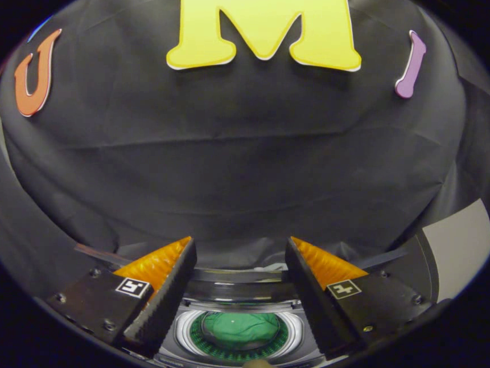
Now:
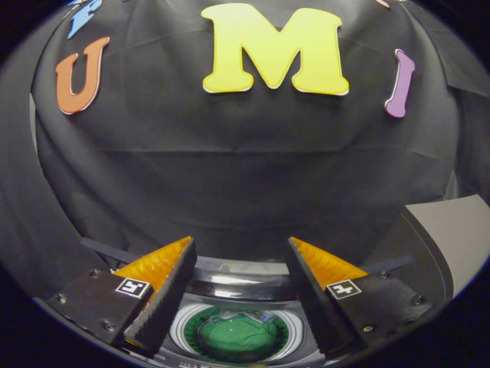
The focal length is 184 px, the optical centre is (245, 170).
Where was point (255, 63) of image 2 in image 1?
[239, 29]
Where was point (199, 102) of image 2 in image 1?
[164, 83]
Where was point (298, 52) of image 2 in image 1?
[298, 17]
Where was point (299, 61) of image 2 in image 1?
[300, 27]
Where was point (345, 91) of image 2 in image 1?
[356, 67]
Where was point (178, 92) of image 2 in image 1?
[138, 72]
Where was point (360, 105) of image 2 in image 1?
[370, 83]
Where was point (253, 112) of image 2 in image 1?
[237, 90]
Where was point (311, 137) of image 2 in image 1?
[310, 118]
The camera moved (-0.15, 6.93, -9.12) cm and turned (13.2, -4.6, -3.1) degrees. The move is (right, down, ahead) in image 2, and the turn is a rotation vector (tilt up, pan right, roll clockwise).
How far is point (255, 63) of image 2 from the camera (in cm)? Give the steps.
In image 1: (239, 29)
Lens distortion: too large to triangulate
Depth ≈ 36.6 cm
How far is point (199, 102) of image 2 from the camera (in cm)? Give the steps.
In image 1: (164, 83)
Lens distortion: too large to triangulate
Depth ≈ 42.3 cm
